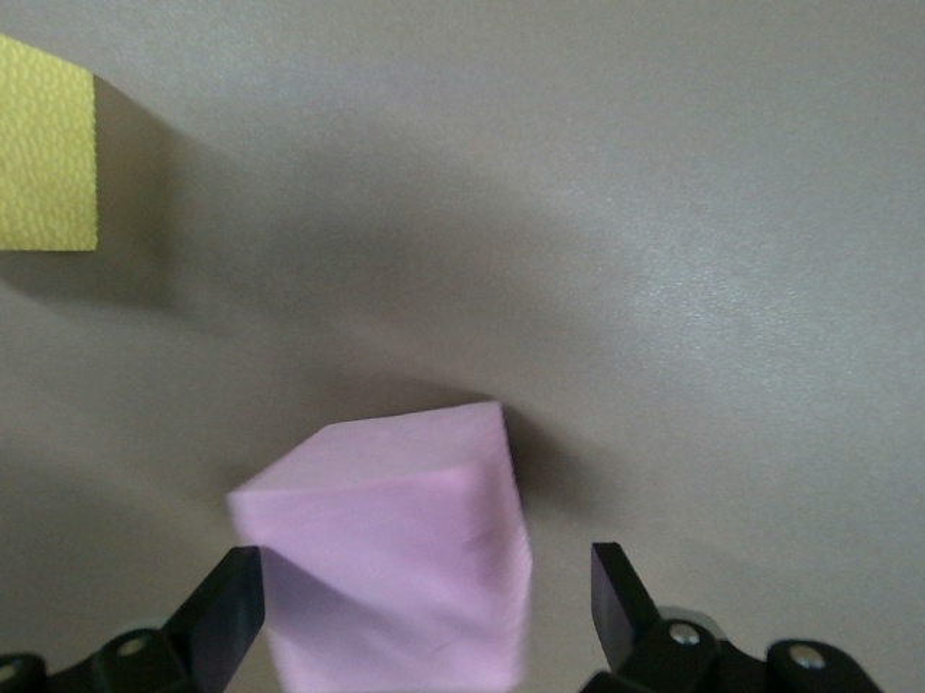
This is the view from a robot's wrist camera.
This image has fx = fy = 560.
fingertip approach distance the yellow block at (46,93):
2.5 centimeters.
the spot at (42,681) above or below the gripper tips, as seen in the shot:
Below.
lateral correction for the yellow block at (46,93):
Left.
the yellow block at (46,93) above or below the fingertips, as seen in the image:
Above.
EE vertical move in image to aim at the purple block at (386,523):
Up.
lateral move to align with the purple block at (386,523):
Left 0.8 centimeters.
